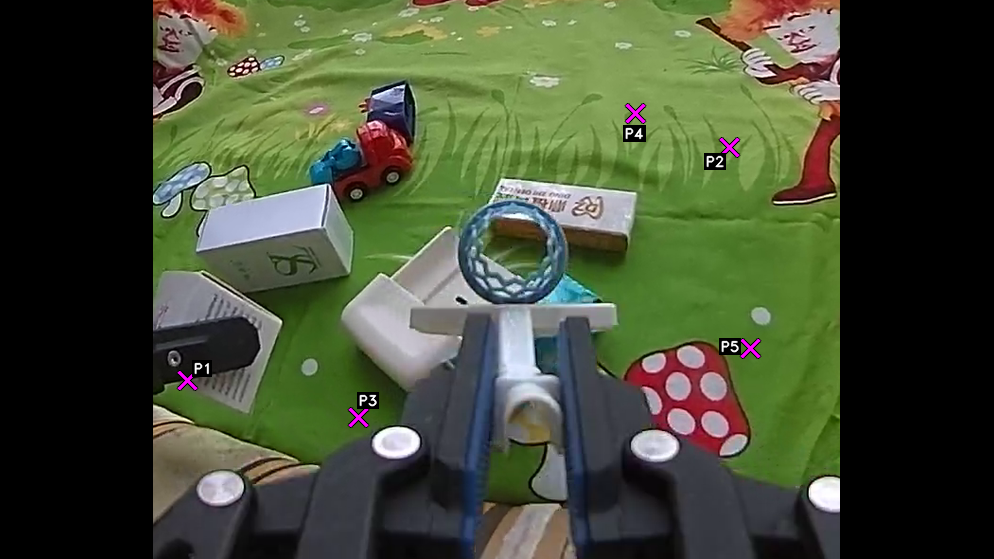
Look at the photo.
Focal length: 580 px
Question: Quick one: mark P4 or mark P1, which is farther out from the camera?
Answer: mark P4

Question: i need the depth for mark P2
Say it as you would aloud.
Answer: thirty-four centimetres

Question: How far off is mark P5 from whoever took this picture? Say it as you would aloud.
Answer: twenty-six centimetres

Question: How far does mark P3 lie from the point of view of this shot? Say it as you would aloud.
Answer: twenty-seven centimetres

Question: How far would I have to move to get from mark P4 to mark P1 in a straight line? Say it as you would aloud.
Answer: thirty-one centimetres

